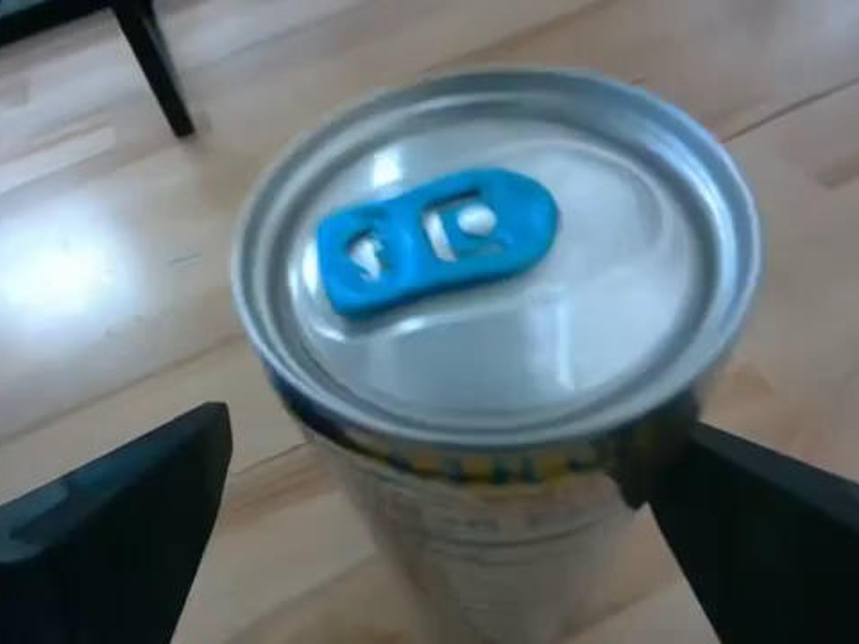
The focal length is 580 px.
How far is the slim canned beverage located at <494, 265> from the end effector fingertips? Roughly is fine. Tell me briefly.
The slim canned beverage located at <494, 265> is located 5 cm from the end effector's fingertips.
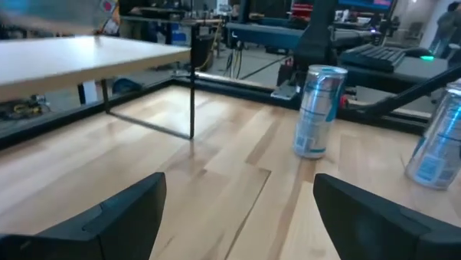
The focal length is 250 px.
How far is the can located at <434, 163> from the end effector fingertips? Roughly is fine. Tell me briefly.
The can located at <434, 163> is located 35 cm from the end effector's fingertips.
